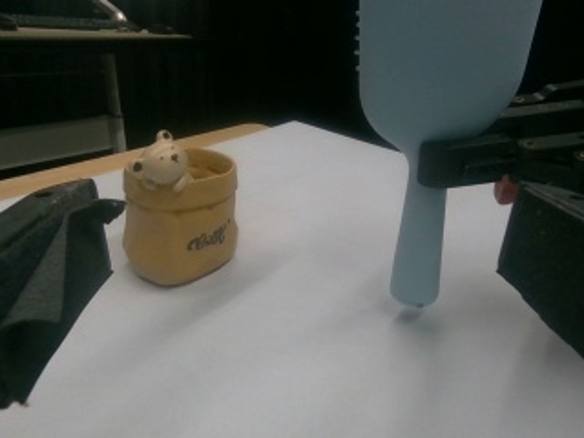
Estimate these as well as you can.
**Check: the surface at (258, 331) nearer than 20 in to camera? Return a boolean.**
True

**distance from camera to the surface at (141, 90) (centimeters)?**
About 176.0 cm

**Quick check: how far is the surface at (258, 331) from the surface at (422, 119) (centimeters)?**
About 15.6 cm

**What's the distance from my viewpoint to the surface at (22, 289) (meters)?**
About 0.061 m

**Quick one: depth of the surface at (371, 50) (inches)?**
About 6.7 in

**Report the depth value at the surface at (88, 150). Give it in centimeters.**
About 166.8 cm

